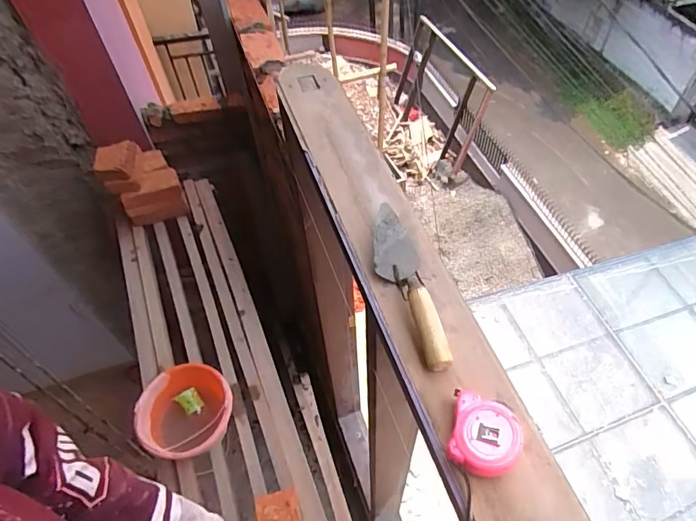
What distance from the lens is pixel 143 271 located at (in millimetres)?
2026

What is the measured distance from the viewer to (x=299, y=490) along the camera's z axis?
141.2 cm

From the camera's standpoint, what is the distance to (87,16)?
182.4 cm

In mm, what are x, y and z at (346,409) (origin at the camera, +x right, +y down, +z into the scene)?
(2, 870, 2734)

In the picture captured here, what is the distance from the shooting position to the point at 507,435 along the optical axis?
515 millimetres

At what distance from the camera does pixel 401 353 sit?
644 millimetres

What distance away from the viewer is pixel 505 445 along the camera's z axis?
0.51 metres

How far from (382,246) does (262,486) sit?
1.02 metres

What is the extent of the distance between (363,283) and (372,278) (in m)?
0.02

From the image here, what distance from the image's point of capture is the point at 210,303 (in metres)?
2.11

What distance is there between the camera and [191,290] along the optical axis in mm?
2154

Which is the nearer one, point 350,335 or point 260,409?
point 260,409

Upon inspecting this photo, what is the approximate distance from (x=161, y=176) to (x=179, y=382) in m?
0.98

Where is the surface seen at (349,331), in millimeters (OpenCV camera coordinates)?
(18, 311, 2031)

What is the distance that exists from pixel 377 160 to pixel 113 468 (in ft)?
2.18

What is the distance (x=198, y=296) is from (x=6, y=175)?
93.7cm

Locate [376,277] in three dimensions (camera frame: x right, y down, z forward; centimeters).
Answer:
(4.7, 2.9, 72.7)

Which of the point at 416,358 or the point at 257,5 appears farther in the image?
the point at 257,5

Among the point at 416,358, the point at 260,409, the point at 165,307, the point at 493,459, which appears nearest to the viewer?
the point at 493,459

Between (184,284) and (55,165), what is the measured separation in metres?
0.73

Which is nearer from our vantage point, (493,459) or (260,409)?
(493,459)

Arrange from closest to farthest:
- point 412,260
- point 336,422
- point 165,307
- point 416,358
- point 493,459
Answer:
point 493,459, point 416,358, point 412,260, point 165,307, point 336,422

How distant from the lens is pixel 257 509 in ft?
4.14
